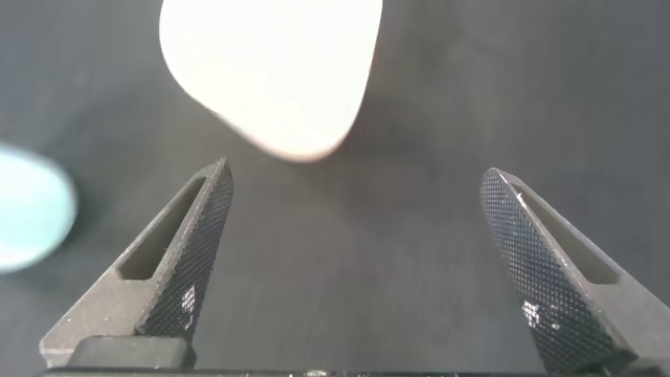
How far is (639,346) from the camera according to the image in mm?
64

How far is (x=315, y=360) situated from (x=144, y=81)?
0.701 feet

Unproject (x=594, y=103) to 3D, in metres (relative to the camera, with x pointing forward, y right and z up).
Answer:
(0.214, 0.167, 0.057)

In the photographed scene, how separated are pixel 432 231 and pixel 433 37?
0.131 meters

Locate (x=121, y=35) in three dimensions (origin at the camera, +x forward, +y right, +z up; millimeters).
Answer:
(239, -150, 112)

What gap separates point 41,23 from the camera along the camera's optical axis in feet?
0.804

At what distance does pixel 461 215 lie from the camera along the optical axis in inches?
8.11

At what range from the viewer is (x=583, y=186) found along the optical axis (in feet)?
0.671

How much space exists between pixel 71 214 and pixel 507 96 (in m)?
0.290

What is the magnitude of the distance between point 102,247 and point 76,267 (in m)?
0.020

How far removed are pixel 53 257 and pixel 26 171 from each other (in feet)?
0.187

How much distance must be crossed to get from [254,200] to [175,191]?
0.172 feet

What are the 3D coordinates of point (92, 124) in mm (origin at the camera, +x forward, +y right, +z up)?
(227, -162, 46)

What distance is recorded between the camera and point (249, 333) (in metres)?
0.201

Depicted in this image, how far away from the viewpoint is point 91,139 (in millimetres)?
225

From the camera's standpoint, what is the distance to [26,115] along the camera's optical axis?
23.0 centimetres

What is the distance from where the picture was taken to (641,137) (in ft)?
0.684

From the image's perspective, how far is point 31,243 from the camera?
7.73 inches
